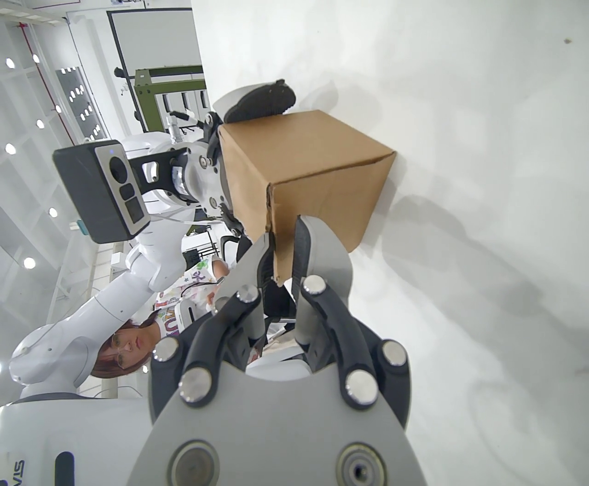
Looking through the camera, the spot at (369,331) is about 7.6 centimeters away.
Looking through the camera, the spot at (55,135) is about 467.9 centimeters away.
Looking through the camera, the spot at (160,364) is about 6.3 centimeters away.
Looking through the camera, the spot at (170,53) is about 114.9 centimeters away.
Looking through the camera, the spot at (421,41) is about 9.3 centimeters away.
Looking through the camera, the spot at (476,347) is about 11.4 centimeters away.
